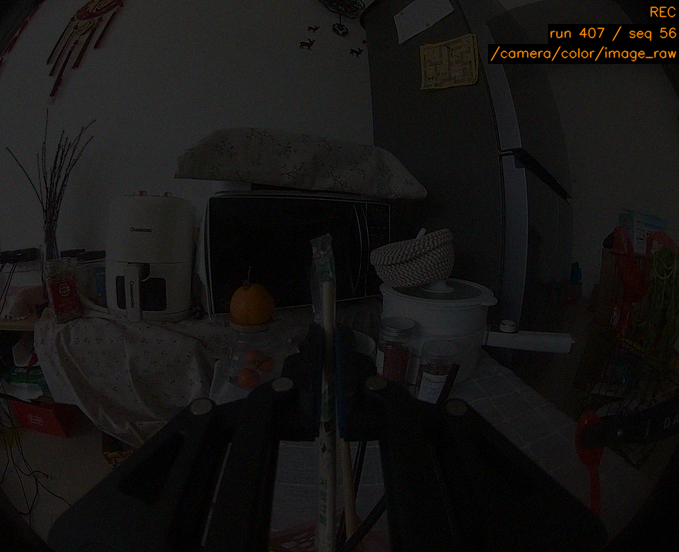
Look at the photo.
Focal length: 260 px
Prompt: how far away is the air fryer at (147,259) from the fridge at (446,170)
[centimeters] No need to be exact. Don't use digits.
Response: eighty-one centimetres

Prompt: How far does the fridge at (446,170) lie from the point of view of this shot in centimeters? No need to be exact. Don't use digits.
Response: sixty-eight centimetres

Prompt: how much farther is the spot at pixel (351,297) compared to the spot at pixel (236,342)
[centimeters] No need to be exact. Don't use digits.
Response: twenty-one centimetres

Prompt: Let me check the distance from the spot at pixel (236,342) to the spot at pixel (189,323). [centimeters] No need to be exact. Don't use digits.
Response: sixteen centimetres

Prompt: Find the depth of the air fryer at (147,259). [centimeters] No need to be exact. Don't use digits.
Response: forty-six centimetres

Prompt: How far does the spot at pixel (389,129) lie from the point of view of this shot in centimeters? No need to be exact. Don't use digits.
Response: eighty-seven centimetres

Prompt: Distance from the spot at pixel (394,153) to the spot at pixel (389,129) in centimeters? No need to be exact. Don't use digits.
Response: ten centimetres

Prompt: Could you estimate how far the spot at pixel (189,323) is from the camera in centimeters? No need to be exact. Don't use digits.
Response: fifty-two centimetres

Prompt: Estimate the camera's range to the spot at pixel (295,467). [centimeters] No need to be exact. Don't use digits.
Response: twenty-six centimetres

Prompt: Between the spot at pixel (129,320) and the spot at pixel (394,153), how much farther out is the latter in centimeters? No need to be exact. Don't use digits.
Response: forty-six centimetres

